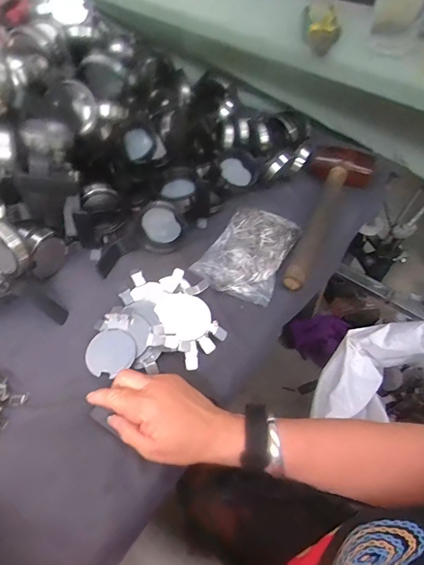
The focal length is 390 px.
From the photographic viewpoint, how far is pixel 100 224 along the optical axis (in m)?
0.57

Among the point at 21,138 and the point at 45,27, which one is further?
the point at 45,27

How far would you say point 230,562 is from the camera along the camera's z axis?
1.450ft

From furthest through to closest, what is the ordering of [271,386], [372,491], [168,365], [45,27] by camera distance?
[271,386] → [45,27] → [168,365] → [372,491]

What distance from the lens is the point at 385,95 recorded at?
525 millimetres

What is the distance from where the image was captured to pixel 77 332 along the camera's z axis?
46.7cm

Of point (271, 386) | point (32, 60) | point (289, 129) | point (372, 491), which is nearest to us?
point (372, 491)

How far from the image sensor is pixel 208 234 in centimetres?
59.4

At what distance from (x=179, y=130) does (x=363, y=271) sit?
598 millimetres

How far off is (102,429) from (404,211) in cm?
80.2

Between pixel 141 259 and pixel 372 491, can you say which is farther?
pixel 141 259

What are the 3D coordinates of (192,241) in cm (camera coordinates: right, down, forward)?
(-2.8, -5.9, 55.4)

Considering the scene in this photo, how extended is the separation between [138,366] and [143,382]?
0.06 m

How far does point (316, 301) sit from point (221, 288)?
519 millimetres

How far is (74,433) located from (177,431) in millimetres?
113

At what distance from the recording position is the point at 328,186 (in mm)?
623

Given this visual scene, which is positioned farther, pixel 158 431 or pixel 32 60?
pixel 32 60

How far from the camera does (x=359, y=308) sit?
3.483 feet

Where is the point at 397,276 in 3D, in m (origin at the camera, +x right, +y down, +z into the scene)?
(0.551, -0.018, 1.150)

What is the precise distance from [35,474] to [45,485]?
14 mm

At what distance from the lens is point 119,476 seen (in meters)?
0.37

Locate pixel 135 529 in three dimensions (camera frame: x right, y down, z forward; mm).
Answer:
(-70, 226, 354)

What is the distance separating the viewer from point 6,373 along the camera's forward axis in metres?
0.43
